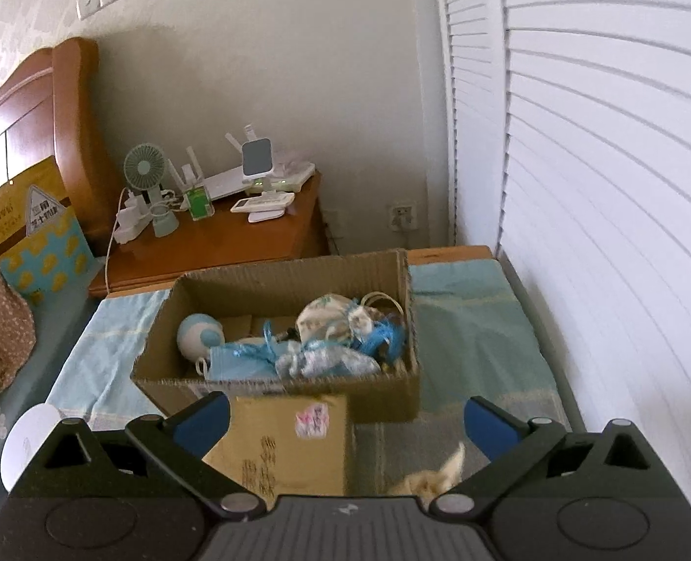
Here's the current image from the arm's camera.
the surface at (90, 145) depth from viewpoint (centimeters) = 69.3
farther from viewpoint the corrugated cardboard box seen at (282, 386) vs the surface at (126, 311) = surface at (126, 311)
measured depth of the surface at (296, 325) (centimeters) = 32.6
lens-to-surface at (241, 411) distance (centimeters) = 22.4
which farther the surface at (178, 291) vs the surface at (207, 175) = surface at (207, 175)
the surface at (443, 442) depth from viewpoint (centimeters) = 24.0
distance between the surface at (443, 442) and the corrugated cardboard box seen at (282, 386) (centimeters) = 12.4
